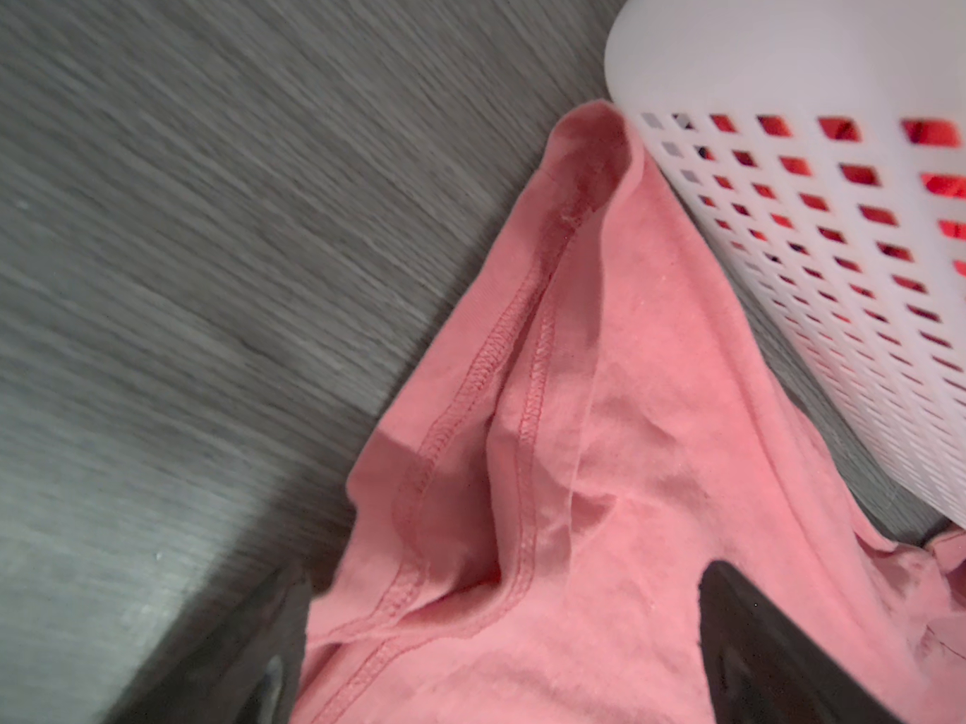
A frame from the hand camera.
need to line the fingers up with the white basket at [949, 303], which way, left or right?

Right.

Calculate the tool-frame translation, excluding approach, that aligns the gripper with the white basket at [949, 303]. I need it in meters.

Right 0.103 m, then up 0.044 m.

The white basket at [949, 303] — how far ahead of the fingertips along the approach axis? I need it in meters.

About 0.034 m.

